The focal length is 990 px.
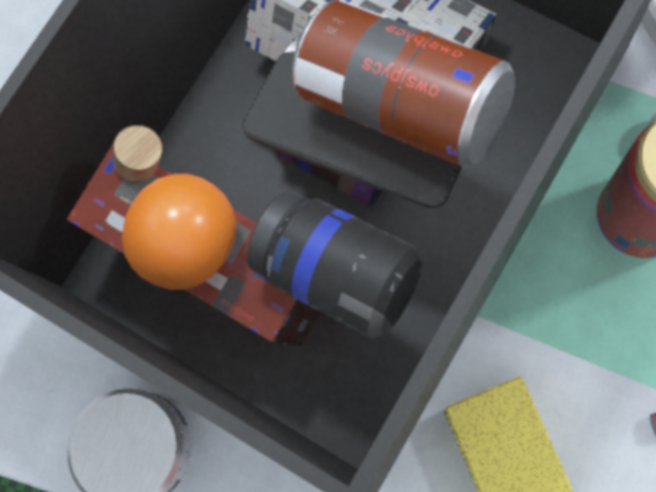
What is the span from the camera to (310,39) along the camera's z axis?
582mm

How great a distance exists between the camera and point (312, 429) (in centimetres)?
73.8

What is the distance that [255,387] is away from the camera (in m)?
0.748

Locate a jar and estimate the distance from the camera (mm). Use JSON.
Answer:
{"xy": [335, 262], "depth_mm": 579}

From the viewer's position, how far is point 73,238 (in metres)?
0.753

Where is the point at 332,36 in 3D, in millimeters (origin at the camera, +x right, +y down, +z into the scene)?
(3, -123, 577)

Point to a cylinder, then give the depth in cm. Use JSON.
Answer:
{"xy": [136, 154], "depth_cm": 64.7}

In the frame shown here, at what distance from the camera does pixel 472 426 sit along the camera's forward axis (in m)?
0.696

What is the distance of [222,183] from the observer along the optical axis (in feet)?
2.573

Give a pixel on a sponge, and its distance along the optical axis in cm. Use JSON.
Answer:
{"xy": [509, 455], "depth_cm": 69.0}

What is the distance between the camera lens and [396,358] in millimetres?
742

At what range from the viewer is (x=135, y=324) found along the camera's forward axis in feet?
2.518
